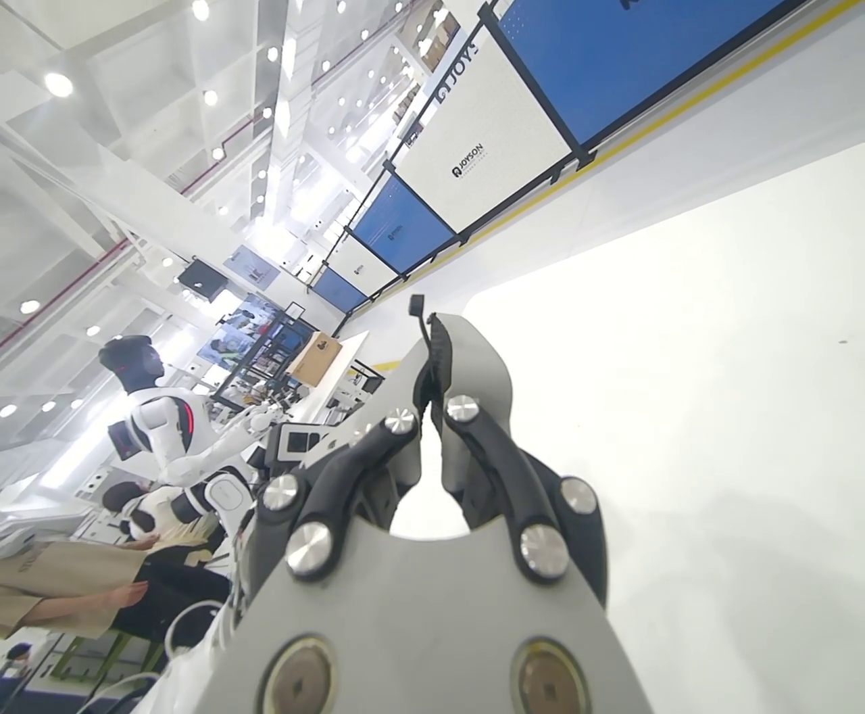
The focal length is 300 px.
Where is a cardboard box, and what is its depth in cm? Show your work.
Position in the image: (319, 353)
Edges: (300, 381), (329, 336)
Span in the image = sqrt((329 - 300)^2 + (381 - 336)^2) = 54 px
Physical span ≈ 30.6 cm
Depth = focal length * physical span / span in the image = 300 * 30.6 / 54 = 170.0 cm
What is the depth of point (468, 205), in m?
2.87
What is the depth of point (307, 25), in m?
3.48
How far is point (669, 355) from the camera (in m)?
0.30
